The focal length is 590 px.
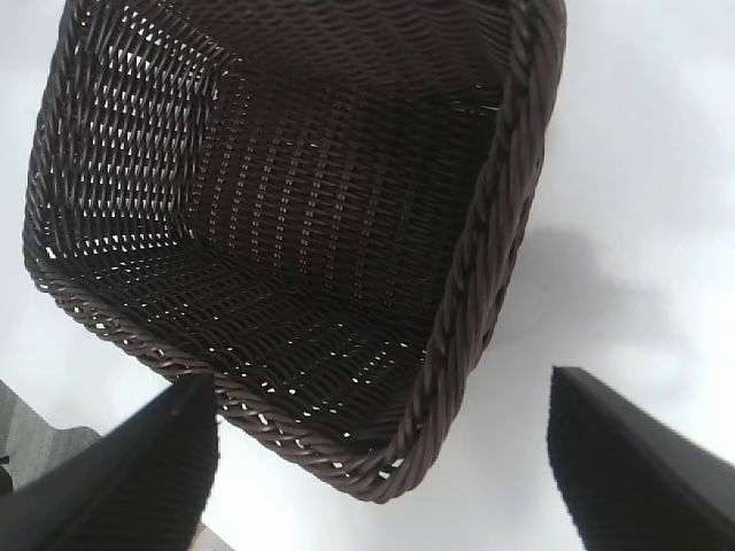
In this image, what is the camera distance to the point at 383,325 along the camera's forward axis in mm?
296

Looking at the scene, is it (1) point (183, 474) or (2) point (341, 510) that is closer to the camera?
(1) point (183, 474)

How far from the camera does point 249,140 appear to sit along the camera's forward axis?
1.141 ft

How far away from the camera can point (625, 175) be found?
9.68 inches

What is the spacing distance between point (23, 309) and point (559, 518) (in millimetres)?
401

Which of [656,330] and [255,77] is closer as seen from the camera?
[656,330]

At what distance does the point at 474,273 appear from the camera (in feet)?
0.55

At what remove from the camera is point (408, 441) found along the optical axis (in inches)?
7.13

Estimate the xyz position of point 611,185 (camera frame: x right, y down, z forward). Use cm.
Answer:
(9.9, -3.3, 24.8)

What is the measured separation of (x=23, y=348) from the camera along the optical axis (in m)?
0.45

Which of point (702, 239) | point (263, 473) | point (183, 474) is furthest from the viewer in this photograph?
point (263, 473)

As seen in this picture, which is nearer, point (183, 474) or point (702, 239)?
point (183, 474)

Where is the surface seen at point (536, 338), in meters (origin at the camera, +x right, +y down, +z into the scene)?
(0.072, 0.032, 0.262)

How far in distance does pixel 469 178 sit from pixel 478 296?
12.4 cm

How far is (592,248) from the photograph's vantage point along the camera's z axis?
9.88 inches

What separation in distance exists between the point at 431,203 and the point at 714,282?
0.403ft

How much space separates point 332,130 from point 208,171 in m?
0.09

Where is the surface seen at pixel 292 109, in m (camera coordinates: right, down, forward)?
(-0.044, -0.087, 0.333)

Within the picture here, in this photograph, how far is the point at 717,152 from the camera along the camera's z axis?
0.23 meters

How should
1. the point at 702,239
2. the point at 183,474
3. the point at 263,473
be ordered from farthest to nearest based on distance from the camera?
the point at 263,473 > the point at 702,239 > the point at 183,474

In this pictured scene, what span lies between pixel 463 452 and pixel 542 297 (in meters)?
0.08

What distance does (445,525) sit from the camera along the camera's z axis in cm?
27.9
